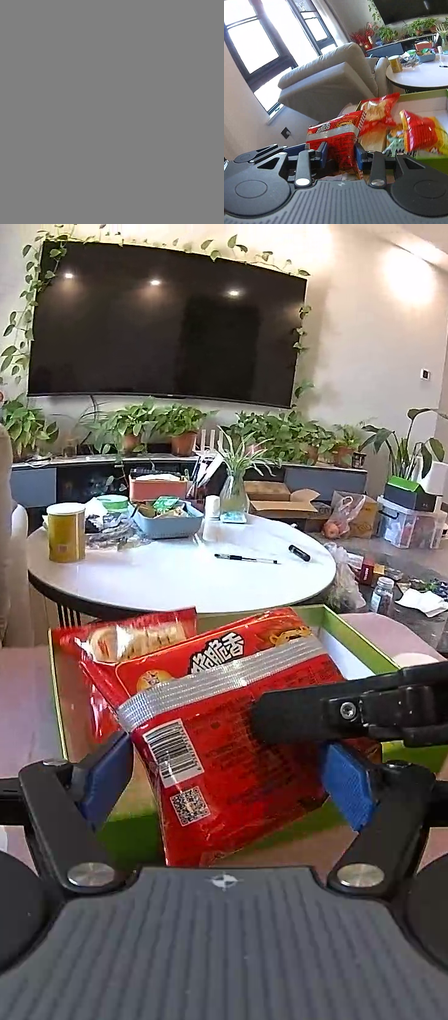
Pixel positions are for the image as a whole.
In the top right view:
Tell me the distance between the point at (355, 92) and the point at (405, 95).
1: 17.3 cm 2: 5.5 cm 3: 9.8 cm 4: 30.6 cm
4
Range to the point at (261, 103)?
1: 352.0 cm 2: 194.2 cm 3: 107.2 cm
3
how far away is the point at (369, 95) from the point at (338, 49)
1: 65.1 cm 2: 30.2 cm 3: 14.0 cm 4: 140.0 cm
2
